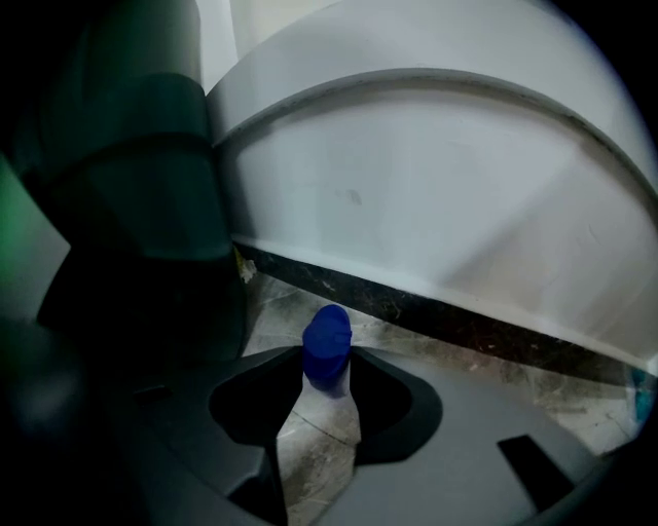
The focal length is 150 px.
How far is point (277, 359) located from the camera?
0.267 feet

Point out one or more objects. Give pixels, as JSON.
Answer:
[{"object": "veined grey stone floor", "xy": [480, 358]}, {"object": "bottle", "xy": [327, 339]}]
